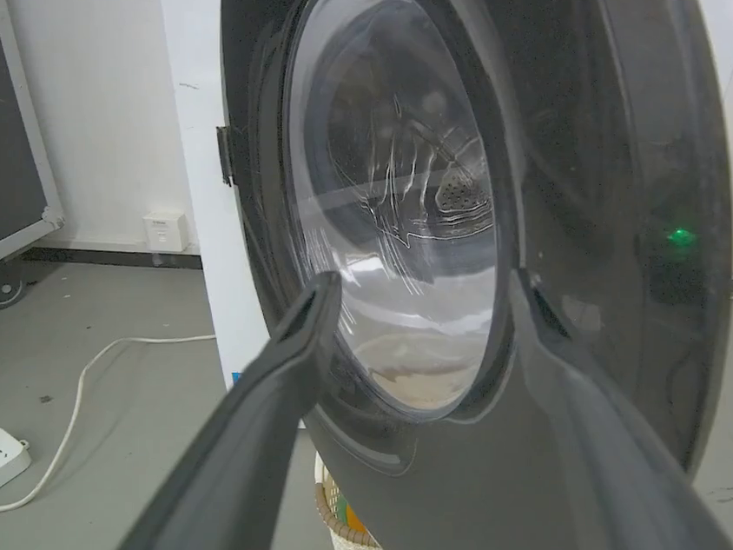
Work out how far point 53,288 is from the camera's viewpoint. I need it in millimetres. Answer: Looks like 1200 mm.
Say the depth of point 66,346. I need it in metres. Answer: Point 66,346 sits about 0.982 m away.
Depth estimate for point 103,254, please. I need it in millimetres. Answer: Depth: 1278 mm.
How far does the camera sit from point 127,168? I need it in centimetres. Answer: Close to 114.5 cm.
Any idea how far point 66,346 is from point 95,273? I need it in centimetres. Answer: Best guess: 34.3 cm.
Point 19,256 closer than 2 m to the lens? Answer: Yes
